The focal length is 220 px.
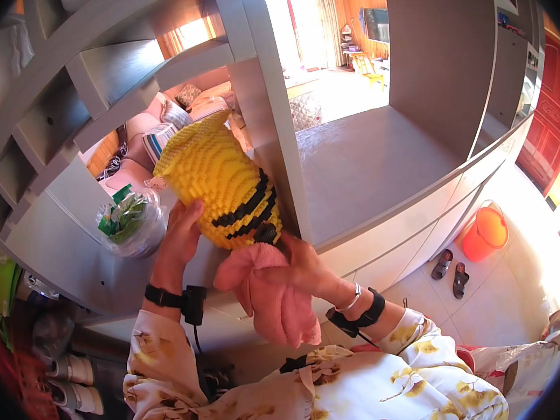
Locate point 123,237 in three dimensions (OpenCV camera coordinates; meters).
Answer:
(-0.313, 0.059, 0.345)

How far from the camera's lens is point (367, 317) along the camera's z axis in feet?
0.906

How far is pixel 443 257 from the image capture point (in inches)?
47.28

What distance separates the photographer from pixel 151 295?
267 mm

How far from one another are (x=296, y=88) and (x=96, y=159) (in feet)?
5.960

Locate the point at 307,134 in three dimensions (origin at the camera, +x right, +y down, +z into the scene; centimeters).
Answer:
(7.7, -21.3, 58.0)

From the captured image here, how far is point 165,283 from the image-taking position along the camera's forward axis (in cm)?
28.2

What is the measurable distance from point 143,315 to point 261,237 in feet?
0.737

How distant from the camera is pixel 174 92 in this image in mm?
2870

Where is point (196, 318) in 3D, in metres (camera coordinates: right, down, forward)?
(-0.136, 0.181, 0.304)

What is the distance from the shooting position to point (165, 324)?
0.255 metres

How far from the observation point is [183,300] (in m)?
0.303

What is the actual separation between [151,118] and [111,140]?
1.767ft

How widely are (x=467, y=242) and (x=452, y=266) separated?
0.209 meters

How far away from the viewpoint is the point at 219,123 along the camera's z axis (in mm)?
289

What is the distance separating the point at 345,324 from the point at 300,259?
14.9cm

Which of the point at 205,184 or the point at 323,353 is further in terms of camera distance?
the point at 323,353

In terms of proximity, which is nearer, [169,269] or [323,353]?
[169,269]

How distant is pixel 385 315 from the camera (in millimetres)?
272

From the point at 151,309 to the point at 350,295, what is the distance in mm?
293
